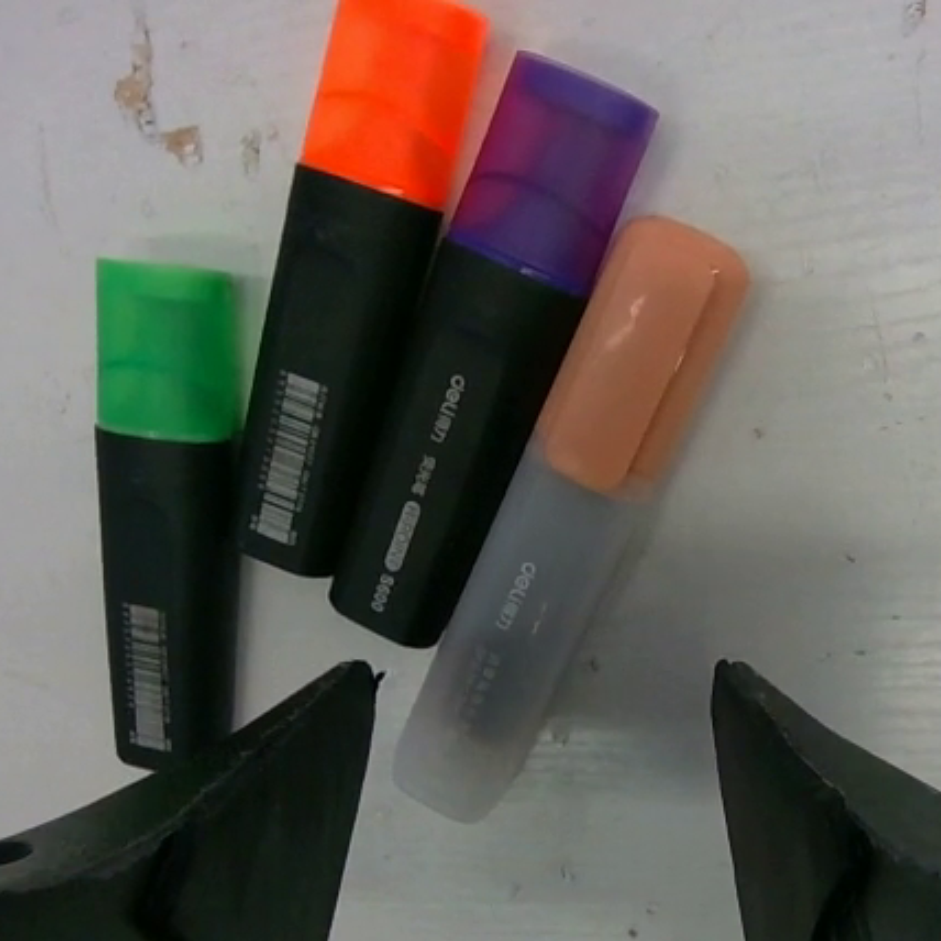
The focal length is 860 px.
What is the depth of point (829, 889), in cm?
8.3
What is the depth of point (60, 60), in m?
0.17
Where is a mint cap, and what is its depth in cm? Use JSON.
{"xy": [170, 330], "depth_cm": 15.9}
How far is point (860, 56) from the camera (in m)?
0.14
